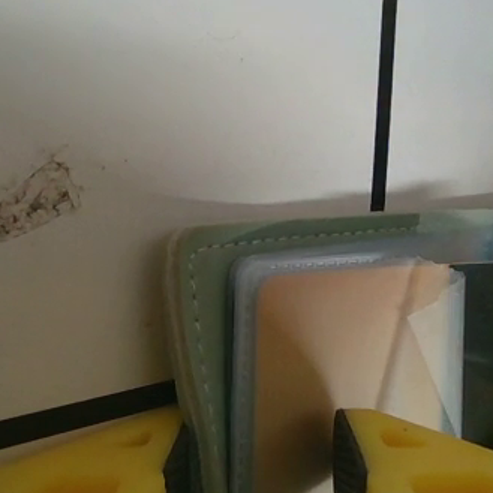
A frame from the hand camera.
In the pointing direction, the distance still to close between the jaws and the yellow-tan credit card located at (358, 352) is 0.01m.
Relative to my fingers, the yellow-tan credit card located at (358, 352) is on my right.
